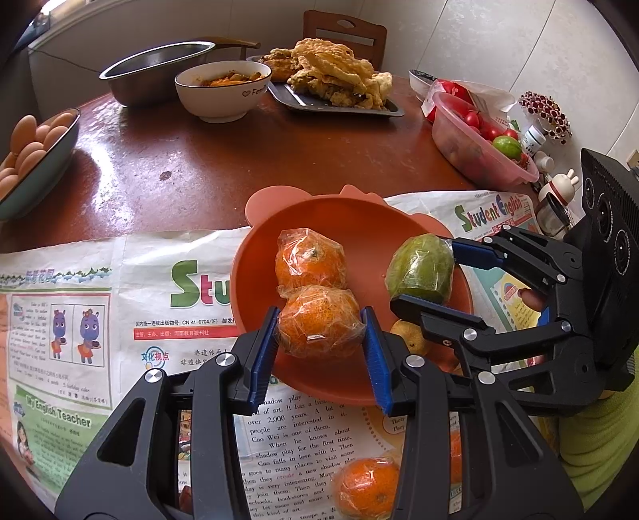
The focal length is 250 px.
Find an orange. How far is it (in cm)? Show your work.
Location: (307, 259)
Edge pixels: (275, 264), (343, 255)
Apparent size = √((343 - 275)² + (264 - 255)²) = 69 px
Physical size ≈ 3.8 cm
Depth = focal length × physical size / apparent size = 250 × 3.8 / 69 = 13.8 cm
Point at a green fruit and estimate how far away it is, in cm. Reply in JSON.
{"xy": [420, 269], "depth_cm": 13.1}
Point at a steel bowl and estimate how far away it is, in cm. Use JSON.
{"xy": [143, 87], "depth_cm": 20.0}
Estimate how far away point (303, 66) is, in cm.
29.1
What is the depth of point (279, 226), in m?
0.151
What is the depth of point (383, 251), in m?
0.179
